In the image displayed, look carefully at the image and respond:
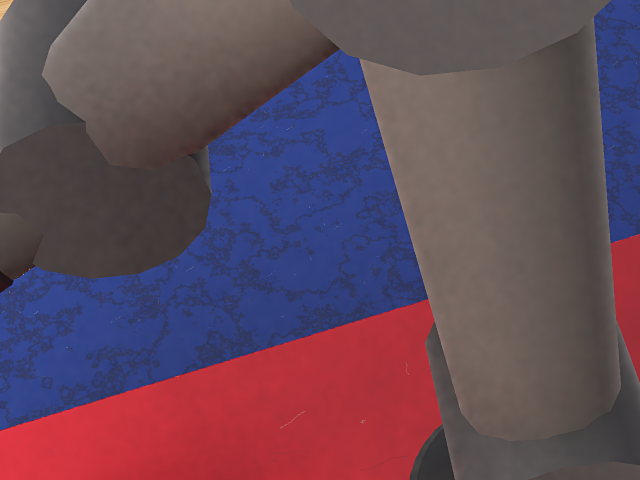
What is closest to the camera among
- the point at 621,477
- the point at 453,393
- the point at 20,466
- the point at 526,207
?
the point at 526,207

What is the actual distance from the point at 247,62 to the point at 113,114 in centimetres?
7.9

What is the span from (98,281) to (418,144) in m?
1.57

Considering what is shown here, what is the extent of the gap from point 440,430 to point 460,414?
0.11 meters

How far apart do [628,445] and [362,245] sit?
1422 mm

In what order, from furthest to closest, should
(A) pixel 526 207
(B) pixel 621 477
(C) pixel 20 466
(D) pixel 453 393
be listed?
(C) pixel 20 466
(D) pixel 453 393
(B) pixel 621 477
(A) pixel 526 207

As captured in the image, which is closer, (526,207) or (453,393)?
(526,207)

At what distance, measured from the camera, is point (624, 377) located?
19.62 inches

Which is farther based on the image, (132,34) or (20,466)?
(20,466)

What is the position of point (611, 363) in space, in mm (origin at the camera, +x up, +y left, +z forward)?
(-51, -120, 460)

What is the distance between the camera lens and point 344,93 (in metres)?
2.14

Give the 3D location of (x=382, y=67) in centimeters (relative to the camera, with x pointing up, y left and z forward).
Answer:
(5.0, -1.8, 32.6)

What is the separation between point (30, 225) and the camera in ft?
1.53

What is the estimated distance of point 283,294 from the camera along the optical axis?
1.82m

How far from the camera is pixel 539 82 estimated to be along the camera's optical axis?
31.9cm

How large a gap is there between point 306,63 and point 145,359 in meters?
1.43

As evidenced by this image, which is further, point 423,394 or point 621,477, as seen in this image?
point 423,394

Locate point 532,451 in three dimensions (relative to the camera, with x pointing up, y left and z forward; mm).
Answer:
(-88, -89, 467)

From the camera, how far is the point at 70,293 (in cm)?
184.2

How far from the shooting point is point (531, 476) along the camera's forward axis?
46.1cm

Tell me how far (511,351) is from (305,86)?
1775 mm

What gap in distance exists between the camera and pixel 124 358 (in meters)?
1.75

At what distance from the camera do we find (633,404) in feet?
1.60
